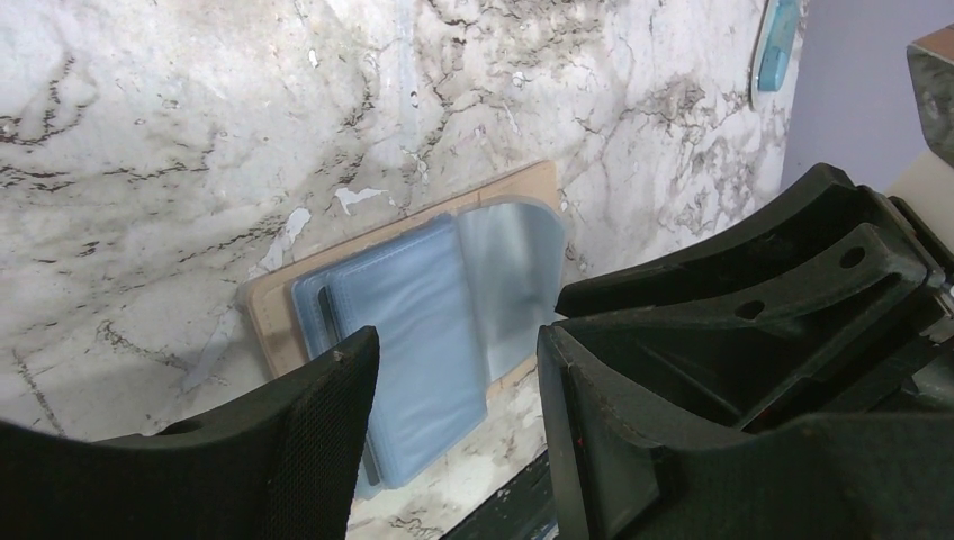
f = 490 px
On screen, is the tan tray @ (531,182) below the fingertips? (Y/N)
N

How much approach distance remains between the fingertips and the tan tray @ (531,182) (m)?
0.106

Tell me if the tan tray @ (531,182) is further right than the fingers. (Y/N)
Y

